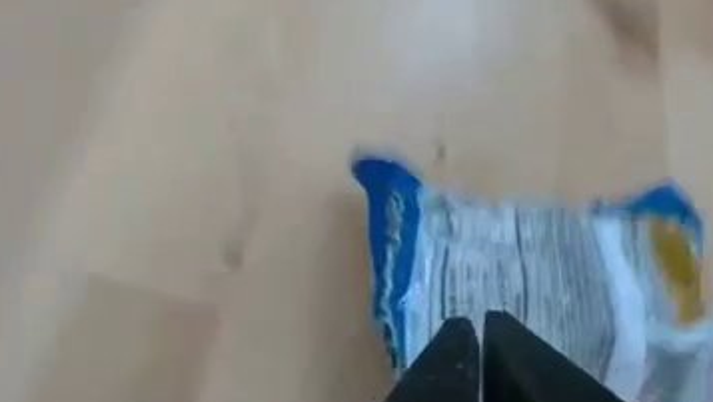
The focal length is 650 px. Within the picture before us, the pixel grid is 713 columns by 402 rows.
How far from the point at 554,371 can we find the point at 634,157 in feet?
0.568

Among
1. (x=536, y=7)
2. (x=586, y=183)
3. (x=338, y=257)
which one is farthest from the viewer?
(x=536, y=7)

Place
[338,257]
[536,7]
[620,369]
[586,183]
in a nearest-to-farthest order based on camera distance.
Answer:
[620,369] → [338,257] → [586,183] → [536,7]

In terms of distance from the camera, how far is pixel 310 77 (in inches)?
7.90

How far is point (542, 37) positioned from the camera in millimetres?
247

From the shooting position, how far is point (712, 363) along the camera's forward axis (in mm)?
160

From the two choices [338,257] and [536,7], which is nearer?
[338,257]

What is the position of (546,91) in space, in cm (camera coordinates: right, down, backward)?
(6.9, -3.9, -23.3)

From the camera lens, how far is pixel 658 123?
0.807ft

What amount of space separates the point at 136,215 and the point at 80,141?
0.024m

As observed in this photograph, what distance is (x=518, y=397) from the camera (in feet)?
0.250

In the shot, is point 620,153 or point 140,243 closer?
point 140,243

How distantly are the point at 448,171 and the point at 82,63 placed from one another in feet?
0.348

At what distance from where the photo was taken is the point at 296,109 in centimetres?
19.3

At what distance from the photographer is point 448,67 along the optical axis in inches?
8.74

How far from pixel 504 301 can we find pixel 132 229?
9.1 cm

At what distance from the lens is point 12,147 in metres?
0.162

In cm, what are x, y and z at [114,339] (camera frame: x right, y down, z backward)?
(-5.4, 3.1, -14.8)

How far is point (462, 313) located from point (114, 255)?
8.3cm

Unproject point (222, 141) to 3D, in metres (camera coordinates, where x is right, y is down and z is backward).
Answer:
(-0.036, -0.016, -0.181)

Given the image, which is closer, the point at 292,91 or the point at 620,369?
the point at 620,369

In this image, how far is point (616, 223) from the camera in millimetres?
168

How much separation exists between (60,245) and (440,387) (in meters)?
0.110
